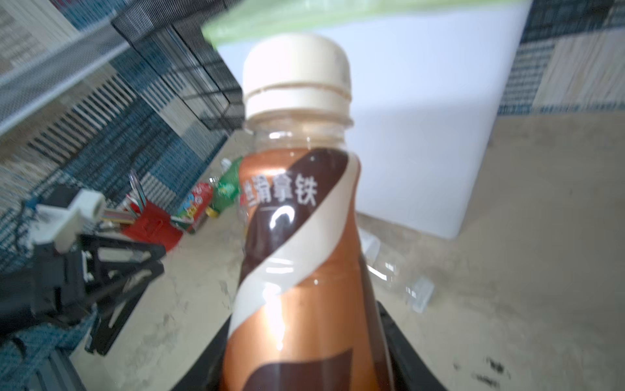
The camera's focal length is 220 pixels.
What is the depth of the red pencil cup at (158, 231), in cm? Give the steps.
Actual span ≈ 10.9 cm
Opposite edges: (137, 218), (177, 243)
Apparent span = √((177 - 137)² + (243 - 218)²) = 47 px
Depth = focal length × actual span / apparent span = 220 × 10.9 / 47 = 51.0 cm
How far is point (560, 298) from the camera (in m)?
0.25
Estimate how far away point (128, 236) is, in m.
0.49
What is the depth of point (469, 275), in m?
0.30
